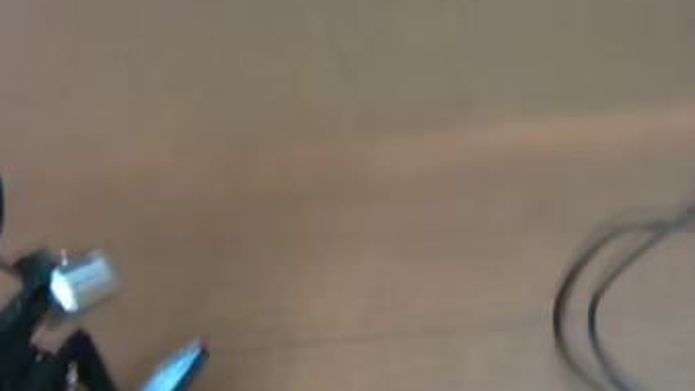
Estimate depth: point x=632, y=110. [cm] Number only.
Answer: 62.6
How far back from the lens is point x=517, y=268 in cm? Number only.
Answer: 52.8
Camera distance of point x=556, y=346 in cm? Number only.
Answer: 46.2
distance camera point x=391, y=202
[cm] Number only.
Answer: 63.9
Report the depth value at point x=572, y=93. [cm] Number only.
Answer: 65.3
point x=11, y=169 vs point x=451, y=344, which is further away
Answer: point x=11, y=169
